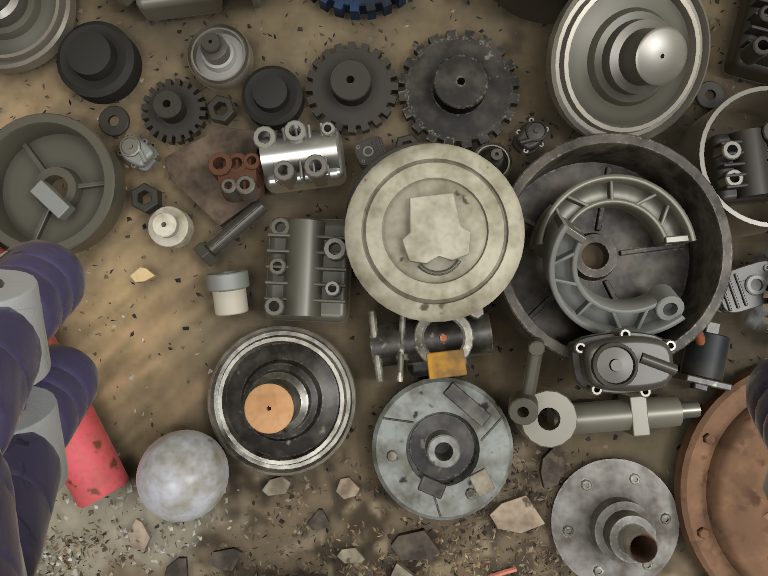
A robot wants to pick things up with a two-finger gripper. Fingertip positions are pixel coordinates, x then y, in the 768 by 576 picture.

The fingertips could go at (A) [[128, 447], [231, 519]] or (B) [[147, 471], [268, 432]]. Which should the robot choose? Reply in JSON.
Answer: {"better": "A", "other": "blocked"}

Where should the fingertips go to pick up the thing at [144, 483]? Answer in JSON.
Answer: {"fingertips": [[154, 423], [220, 521]]}

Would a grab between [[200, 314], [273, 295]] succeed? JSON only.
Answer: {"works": true}

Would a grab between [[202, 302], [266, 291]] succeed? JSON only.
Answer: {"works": true}

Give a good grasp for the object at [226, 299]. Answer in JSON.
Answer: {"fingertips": [[199, 299], [267, 291]]}

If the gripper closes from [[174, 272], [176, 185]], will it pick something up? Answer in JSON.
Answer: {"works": true}

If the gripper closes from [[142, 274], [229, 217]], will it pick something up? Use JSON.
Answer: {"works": false, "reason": "slips"}

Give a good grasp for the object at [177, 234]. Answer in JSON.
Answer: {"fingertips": [[158, 260], [186, 197]]}

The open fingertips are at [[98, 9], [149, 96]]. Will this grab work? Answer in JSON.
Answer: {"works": false, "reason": "slips"}

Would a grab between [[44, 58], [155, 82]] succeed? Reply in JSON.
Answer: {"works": true}

